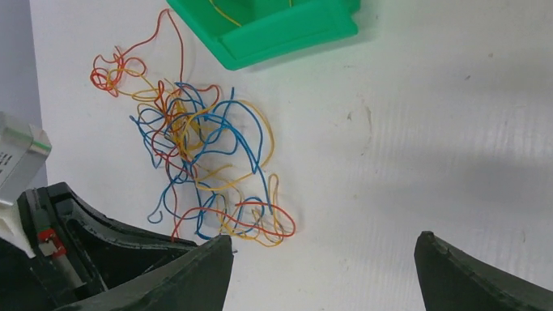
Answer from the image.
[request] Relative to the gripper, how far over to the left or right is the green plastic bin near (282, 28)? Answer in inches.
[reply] left: 1.1 inches
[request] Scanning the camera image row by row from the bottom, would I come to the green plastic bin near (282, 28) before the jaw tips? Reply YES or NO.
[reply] NO
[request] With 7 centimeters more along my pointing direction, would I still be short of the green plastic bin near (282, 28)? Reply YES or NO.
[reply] YES
